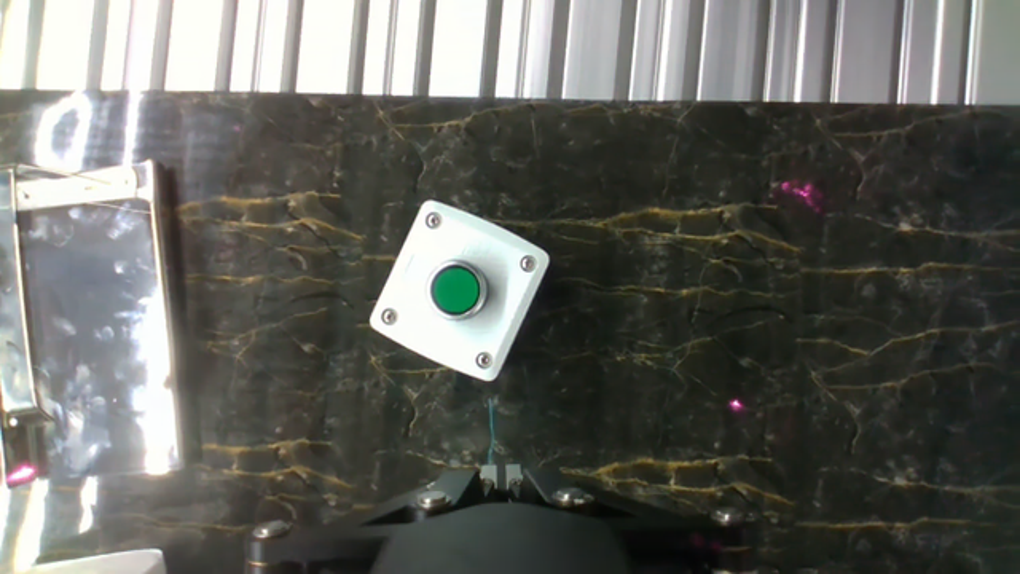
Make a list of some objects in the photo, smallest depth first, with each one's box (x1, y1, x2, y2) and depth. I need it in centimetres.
white plastic object: [370, 201, 550, 381]; 35.2 cm
silver metal frame: [3, 0, 1020, 104]; 42.3 cm

